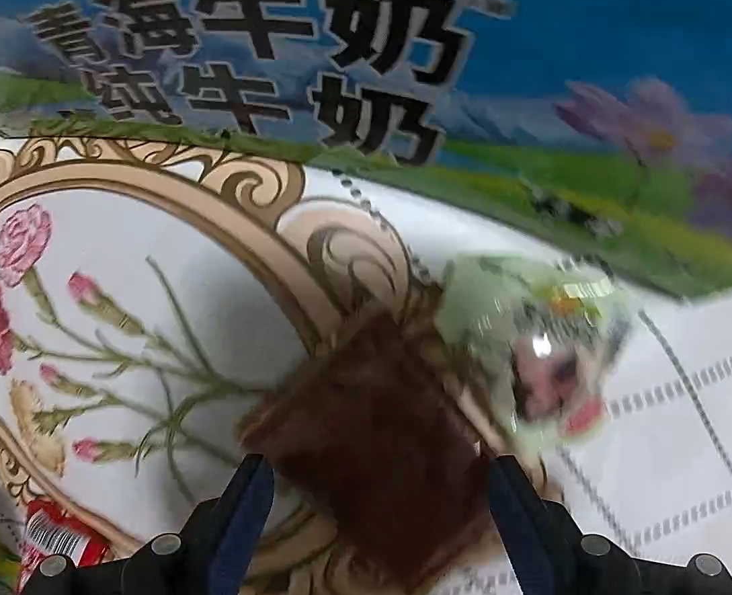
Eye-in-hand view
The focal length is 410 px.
Question: closer one? the big blue milk carton box seen at (382, 32) / pixel (637, 495)
Tell me briefly. Not visible? Then just say n/a.
Answer: the big blue milk carton box seen at (382, 32)

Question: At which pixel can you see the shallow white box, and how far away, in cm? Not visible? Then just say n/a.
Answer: n/a

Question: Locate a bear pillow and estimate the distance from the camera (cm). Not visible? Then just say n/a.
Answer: n/a

Question: Point to the cloth, then give the depth in cm. Not visible? Then just say n/a.
Answer: (718, 437), 12.1 cm

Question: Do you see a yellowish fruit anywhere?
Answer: no

Question: Give the pixel coordinates of the brown snack packet. Not visible? Then just say n/a.
Answer: (382, 437)

Question: From pixel (348, 23), how far is pixel (367, 116)? Tell me briefly.
Answer: About 3.4 cm apart.

Question: Work out how far pixel (414, 415) is from the camera's viewpoint. Answer in a sentence.
Answer: That's 12.8 cm.

